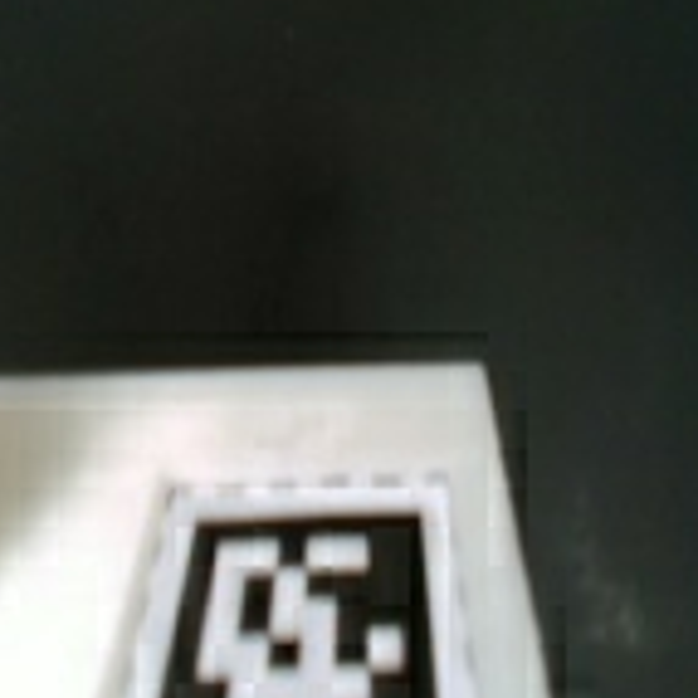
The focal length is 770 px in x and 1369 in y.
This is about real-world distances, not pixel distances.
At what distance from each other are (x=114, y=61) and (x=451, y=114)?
0.055 meters

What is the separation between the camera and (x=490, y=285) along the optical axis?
132 millimetres

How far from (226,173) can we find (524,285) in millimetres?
52

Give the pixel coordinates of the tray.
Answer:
(21, 568)

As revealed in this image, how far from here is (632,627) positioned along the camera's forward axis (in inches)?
5.75

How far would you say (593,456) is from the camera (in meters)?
0.139

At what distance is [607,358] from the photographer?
5.31 inches

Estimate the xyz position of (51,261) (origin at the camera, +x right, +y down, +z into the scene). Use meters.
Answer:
(-0.050, -0.008, 0.132)

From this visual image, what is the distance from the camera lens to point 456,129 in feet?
0.416

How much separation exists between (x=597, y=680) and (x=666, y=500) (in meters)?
0.024

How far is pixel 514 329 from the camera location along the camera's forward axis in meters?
0.134

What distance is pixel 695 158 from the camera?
12.7 cm

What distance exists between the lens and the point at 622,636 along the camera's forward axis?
147mm

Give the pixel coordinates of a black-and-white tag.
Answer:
(300, 641)

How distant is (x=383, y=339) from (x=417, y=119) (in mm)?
23

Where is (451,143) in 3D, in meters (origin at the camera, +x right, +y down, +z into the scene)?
(0.017, -0.019, 0.127)
